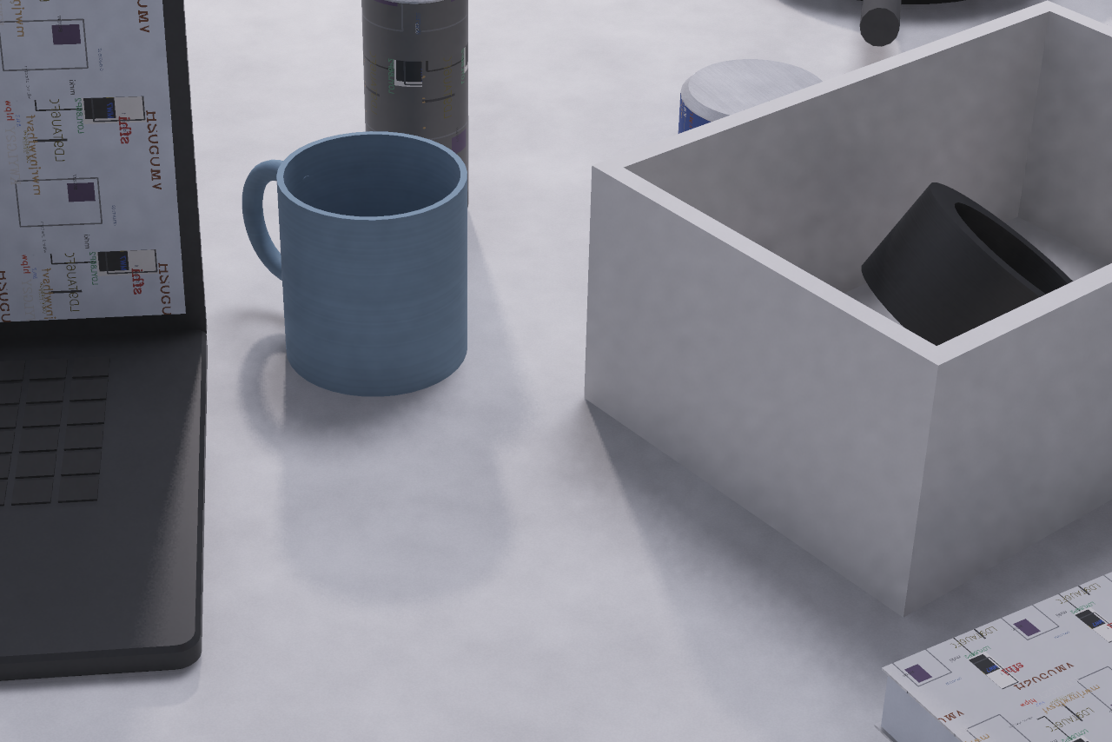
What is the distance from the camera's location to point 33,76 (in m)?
0.954

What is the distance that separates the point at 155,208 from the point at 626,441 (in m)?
0.240

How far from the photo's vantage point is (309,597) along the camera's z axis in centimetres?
86.8

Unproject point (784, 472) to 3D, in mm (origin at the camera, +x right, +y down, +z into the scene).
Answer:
(94, 42, 895)

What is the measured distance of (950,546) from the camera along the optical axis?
86.5 centimetres

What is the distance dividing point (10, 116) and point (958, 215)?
422 millimetres

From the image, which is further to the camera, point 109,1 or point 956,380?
point 109,1

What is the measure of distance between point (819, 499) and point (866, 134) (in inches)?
8.80

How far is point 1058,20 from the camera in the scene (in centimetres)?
107.7

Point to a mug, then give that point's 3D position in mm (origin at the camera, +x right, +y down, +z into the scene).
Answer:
(368, 271), at (-83, -44, 955)

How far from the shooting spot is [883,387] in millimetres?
828

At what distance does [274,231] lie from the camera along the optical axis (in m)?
1.119

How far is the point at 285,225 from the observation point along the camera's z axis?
0.969 m

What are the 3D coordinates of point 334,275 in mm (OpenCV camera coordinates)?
(-99, -42, 960)

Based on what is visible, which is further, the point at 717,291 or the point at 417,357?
the point at 417,357

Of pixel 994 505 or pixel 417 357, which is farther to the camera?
pixel 417 357

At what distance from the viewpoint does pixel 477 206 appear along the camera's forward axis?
45.14 inches
